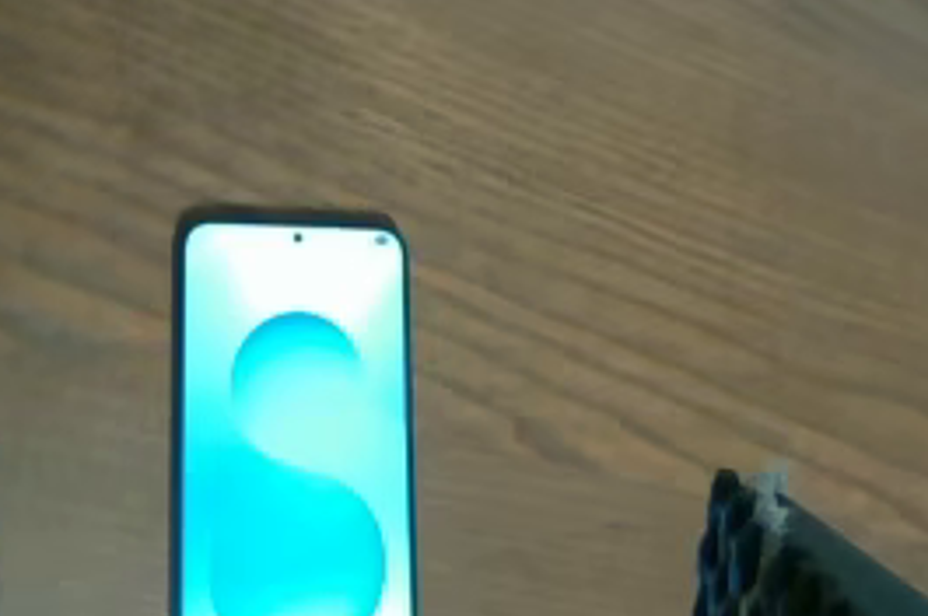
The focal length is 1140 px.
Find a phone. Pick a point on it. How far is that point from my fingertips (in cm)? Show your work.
Where the fingertips would meet: at (338, 554), depth ≈ 9.5 cm
Phone: at (288, 460), depth ≈ 33.6 cm
Forward = object depth - fingertip depth = 33.6 - 9.5 = 24.1 cm
Right of the fingertips ≈ -1.7 cm
Down from the fingertips ≈ 5.7 cm
Straight-line distance = √(forward² + right² + down²) = √(24.1² + (-1.7)² + 5.7²) = 24.8 cm
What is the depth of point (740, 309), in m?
0.43
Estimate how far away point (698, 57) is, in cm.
44.4
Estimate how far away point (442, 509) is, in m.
0.36
